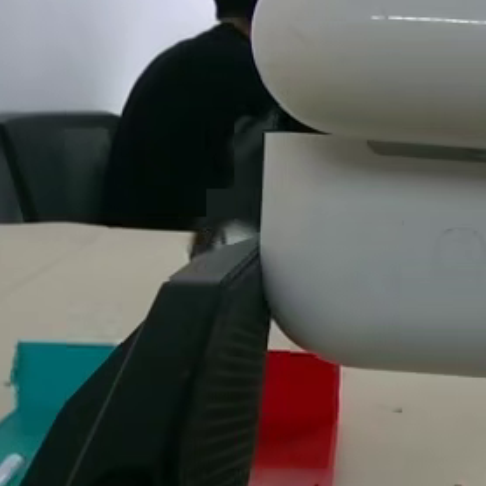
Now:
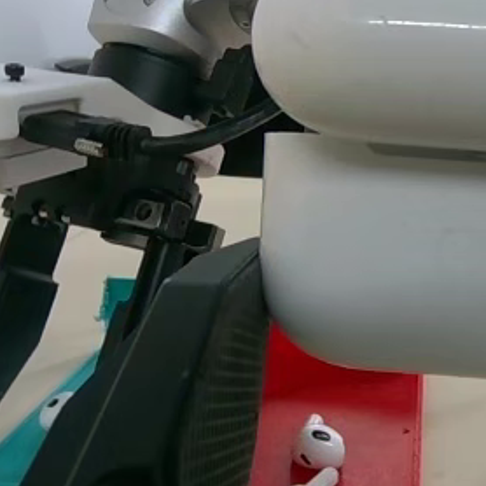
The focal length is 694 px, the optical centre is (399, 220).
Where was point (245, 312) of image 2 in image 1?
on the gripper
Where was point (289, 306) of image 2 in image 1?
on the gripper
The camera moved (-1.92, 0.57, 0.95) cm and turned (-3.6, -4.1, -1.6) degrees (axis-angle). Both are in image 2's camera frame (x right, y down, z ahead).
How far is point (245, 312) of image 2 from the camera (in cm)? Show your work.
Match in image 1: it moves with the camera, so can't triangulate
Depth by eye: about 8.3 cm
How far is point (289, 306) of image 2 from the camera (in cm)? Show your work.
Match in image 1: it moves with the camera, so can't triangulate
Depth by eye: about 8.8 cm
